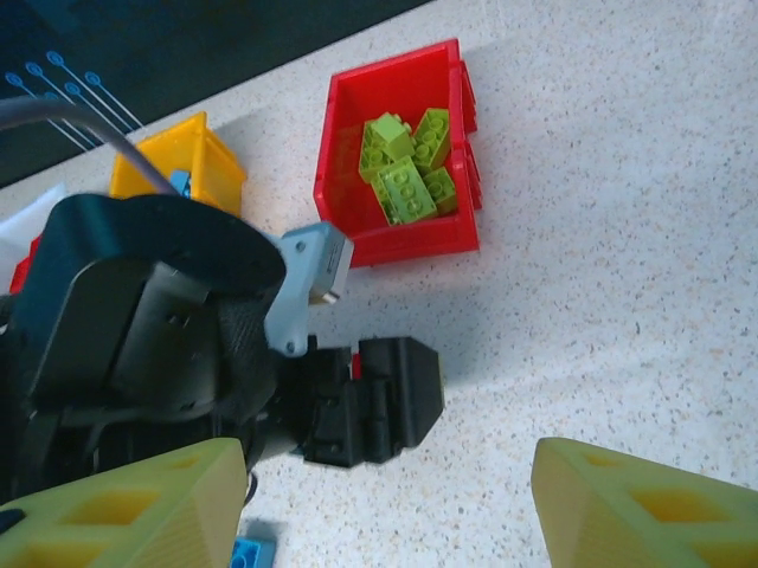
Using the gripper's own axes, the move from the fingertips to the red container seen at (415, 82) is 2.8 cm right, 5.5 cm up and 38.9 cm forward.
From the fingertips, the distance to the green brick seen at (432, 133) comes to 37.4 cm.
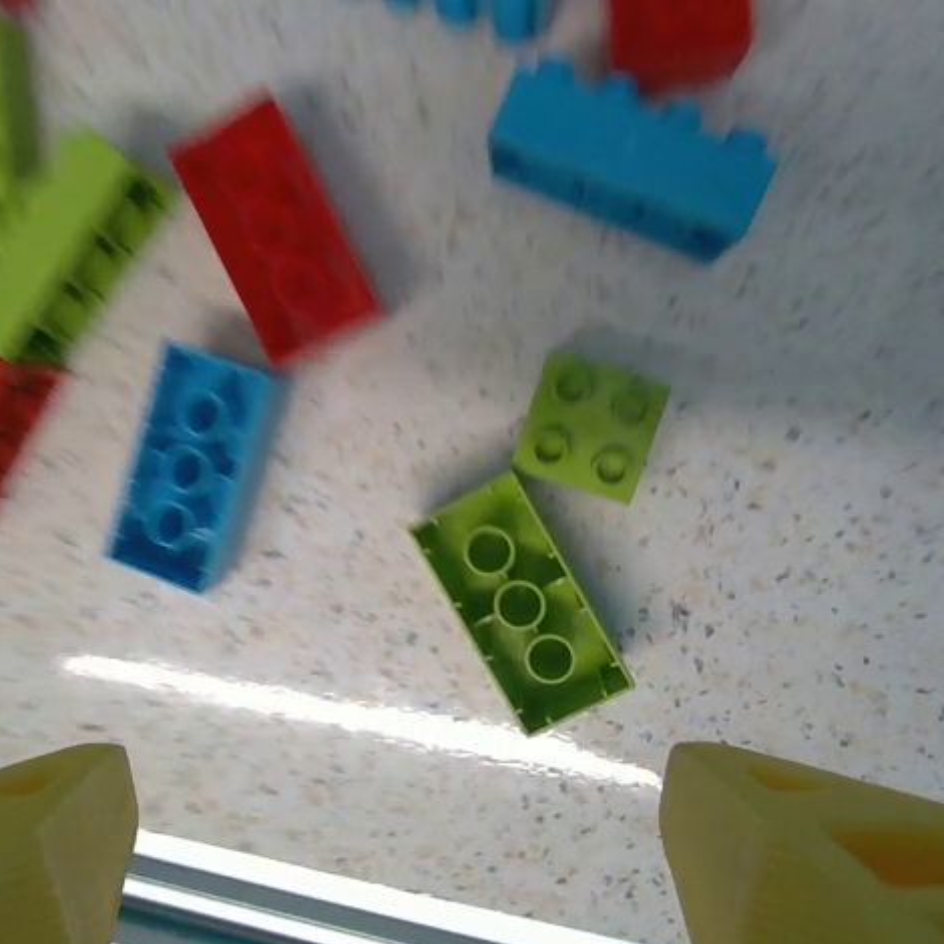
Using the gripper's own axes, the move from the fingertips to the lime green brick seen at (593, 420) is 5.1 cm right, 0.0 cm up and 11.8 cm forward.
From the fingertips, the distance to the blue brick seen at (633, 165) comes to 14.9 cm.
